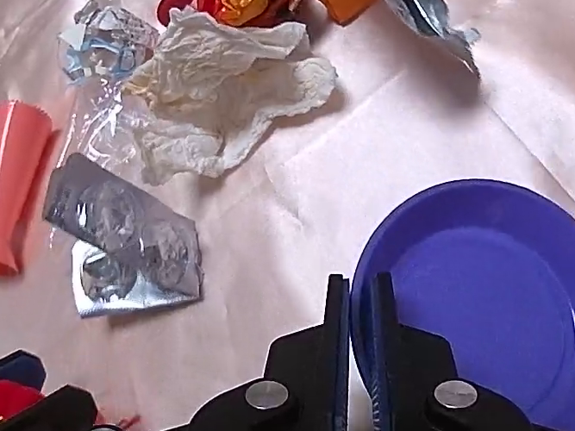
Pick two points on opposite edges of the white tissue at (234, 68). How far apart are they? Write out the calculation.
Actual size ≈ 7.6 cm
Edges: (135, 139), (299, 23)
Apparent size = √((299 - 135)² + (139 - 23)²) = 201 px
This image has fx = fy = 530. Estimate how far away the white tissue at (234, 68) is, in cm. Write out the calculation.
Distance = focal length · actual size / apparent size = 530 · 7.6 / 201 = 20.0 cm
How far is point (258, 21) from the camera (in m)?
0.197
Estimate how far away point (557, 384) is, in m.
0.111
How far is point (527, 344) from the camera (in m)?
0.118
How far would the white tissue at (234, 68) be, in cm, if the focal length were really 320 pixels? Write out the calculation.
Distance = focal length · actual size / apparent size = 320 · 7.6 / 201 = 12.1 cm
